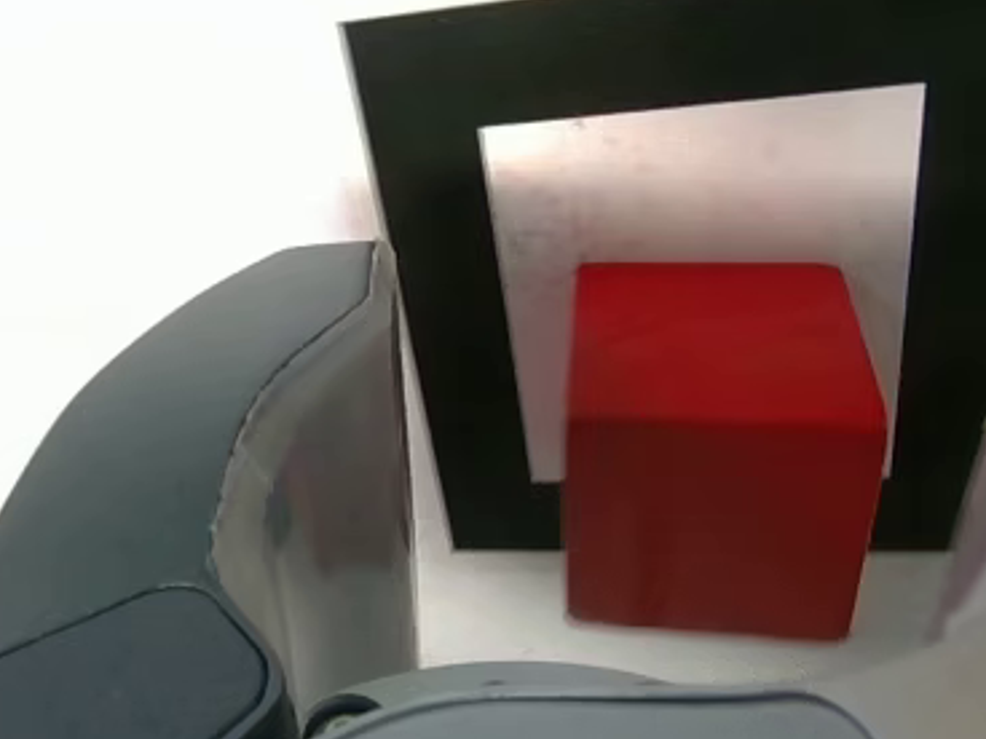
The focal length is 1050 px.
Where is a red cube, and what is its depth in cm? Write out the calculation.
Position in the image: (724, 402)
Opposite edges: (566, 441), (881, 455)
Apparent size = √((881 − 566)² + (455 − 441)²) = 315 px
Real size ≈ 3.9 cm
Distance from the camera = focal length × real size / apparent size = 1050 × 3.9 / 315 = 13.0 cm
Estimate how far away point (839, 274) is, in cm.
15.6
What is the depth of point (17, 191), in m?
0.182
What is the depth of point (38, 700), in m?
0.068
